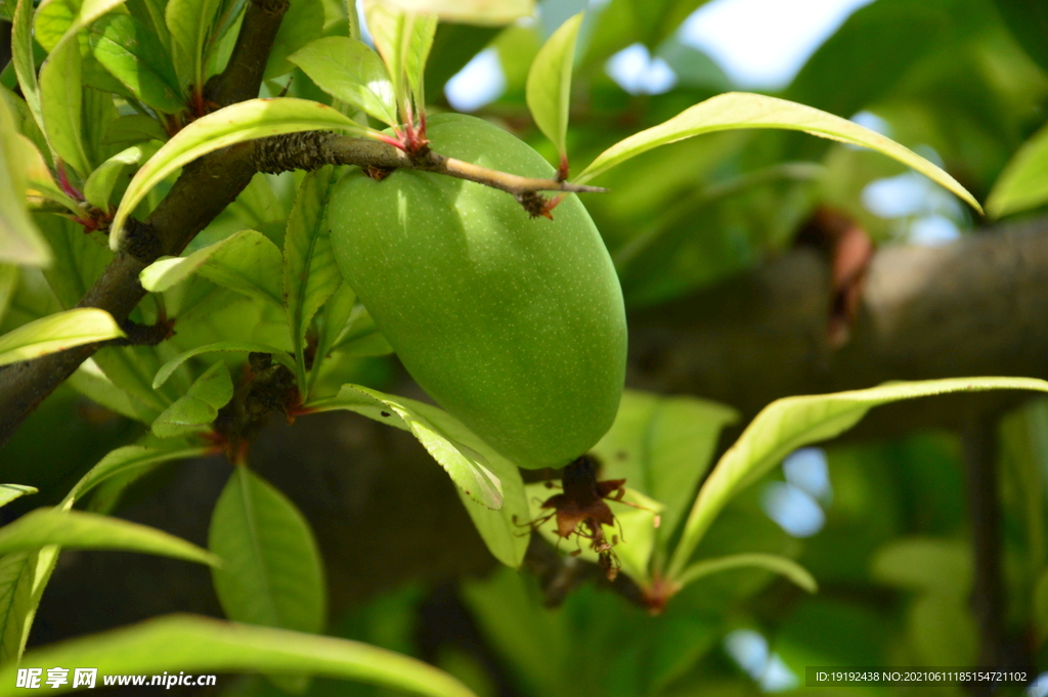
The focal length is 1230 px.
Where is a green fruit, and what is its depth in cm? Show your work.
Location: (489, 297)
Endpoints: (395, 171), (597, 438)
Span in pixels = √((597 − 395)² + (438 − 171)²) = 335 px
Real span ≈ 5.4 cm
Depth = focal length × real span ÷ span in pixels = 1230 × 5.4 ÷ 335 = 19.8 cm
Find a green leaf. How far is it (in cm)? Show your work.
Location: (765, 118)
Endpoints: (598, 156), (977, 203)
Span in pixels = √((977 − 598)² + (203 − 156)²) = 382 px
Real span ≈ 5.8 cm
Depth = focal length × real span ÷ span in pixels = 1230 × 5.8 ÷ 382 = 18.7 cm
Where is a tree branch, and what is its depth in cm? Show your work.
Location: (390, 160)
Endpoints: (255, 146), (604, 190)
Span in pixels = √((604 − 255)² + (190 − 146)²) = 352 px
Real span ≈ 5.5 cm
Depth = focal length × real span ÷ span in pixels = 1230 × 5.5 ÷ 352 = 19.2 cm
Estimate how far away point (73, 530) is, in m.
0.165
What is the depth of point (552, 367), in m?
0.201
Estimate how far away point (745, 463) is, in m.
0.252
